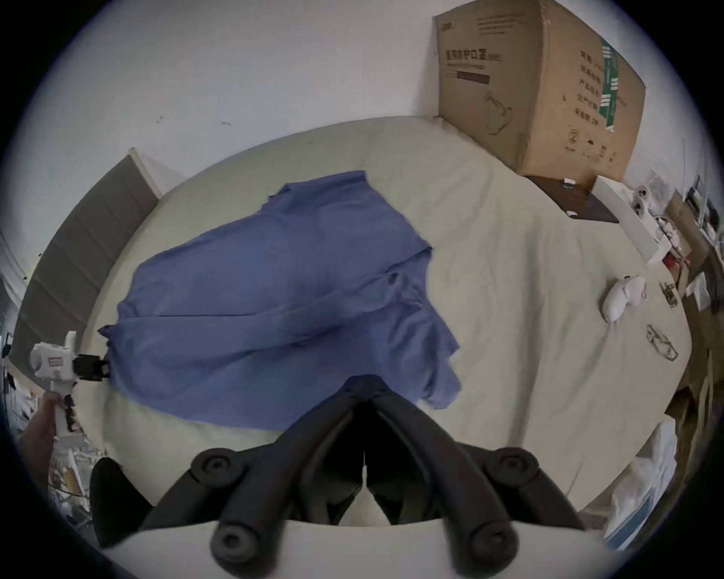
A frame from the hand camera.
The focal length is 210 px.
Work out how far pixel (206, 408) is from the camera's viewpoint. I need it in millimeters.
181 mm, roughly.
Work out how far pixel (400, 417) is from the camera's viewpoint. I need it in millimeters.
67 mm, roughly.
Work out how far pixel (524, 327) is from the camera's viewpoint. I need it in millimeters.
186 mm, roughly.
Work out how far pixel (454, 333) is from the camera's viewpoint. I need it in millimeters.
197 mm, roughly.
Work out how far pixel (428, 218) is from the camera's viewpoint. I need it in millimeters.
293 mm, roughly.
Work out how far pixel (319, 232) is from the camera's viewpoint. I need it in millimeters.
285 mm, roughly.
